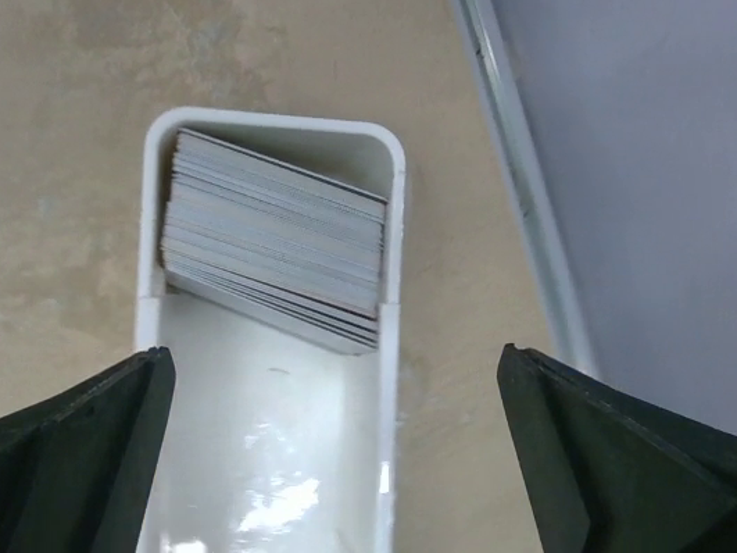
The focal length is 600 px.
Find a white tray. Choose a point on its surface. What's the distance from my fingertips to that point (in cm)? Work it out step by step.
Where the fingertips would meet: pixel (335, 375), depth ≈ 14.6 cm
White tray: pixel (275, 480), depth ≈ 27.4 cm
Ahead = object depth − fingertip depth = 27.4 − 14.6 = 12.8 cm
Right of the fingertips ≈ -2.9 cm
Down from the fingertips ≈ 8.0 cm
Distance = √(ahead² + right² + down²) = √(12.8² + (-2.9)² + 8.0²) = 15.4 cm
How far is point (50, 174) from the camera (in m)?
0.27
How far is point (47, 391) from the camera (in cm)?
26.0
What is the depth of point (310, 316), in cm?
22.9
